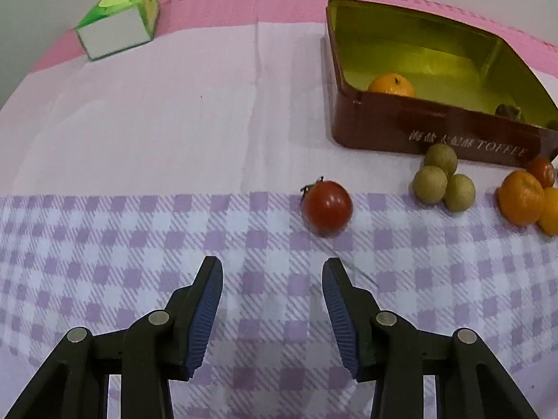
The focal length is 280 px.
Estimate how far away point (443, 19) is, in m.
0.239
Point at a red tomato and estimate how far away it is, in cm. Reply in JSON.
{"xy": [327, 207], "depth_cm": 15.1}
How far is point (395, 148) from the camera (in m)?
0.192
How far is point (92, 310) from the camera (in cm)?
14.3
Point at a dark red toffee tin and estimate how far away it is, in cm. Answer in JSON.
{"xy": [430, 137], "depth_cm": 17.6}
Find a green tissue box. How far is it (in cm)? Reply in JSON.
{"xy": [118, 22], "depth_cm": 27.6}
